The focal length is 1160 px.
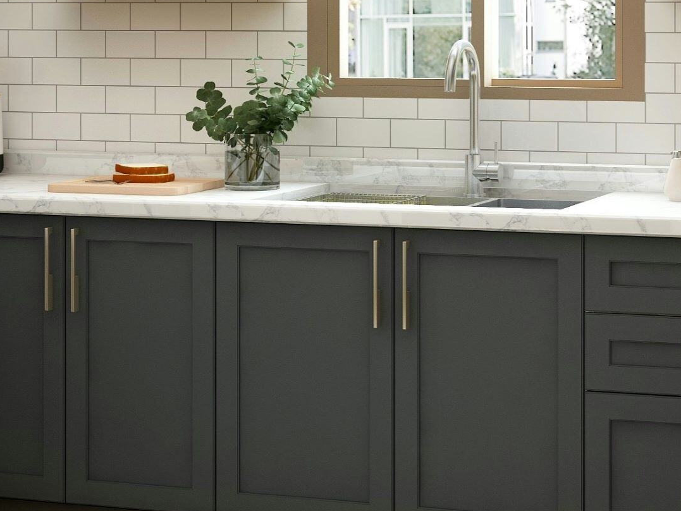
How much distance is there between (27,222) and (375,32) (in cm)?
646

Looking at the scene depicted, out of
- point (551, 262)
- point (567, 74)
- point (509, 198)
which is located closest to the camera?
point (551, 262)

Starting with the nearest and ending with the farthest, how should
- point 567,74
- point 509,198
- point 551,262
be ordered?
point 551,262 < point 509,198 < point 567,74

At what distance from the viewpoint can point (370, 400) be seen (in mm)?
3064

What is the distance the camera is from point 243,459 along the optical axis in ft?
10.5

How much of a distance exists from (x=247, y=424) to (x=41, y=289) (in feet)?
2.32

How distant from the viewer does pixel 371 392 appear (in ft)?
10.0

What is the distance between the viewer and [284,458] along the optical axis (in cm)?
316

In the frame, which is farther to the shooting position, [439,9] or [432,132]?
[439,9]

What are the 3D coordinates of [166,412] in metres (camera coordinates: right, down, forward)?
(-0.48, 0.44, 3.24)

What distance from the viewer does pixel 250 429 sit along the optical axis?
10.4ft

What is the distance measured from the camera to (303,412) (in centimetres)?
313

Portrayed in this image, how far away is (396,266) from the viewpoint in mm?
2992

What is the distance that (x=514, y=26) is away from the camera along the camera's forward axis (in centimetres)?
816

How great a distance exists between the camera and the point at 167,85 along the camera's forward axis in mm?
3923

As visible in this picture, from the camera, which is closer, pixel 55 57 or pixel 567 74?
pixel 55 57

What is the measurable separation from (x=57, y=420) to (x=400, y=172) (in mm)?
1306

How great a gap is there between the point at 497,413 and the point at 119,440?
1.08 meters

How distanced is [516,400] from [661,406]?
1.16 feet

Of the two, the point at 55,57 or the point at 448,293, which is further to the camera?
the point at 55,57

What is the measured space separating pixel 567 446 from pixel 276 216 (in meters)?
0.95

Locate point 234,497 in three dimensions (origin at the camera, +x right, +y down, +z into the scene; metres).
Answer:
(-0.29, 0.67, 3.20)

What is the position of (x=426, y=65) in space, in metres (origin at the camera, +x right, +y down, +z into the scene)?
(0.74, -1.64, 9.99)
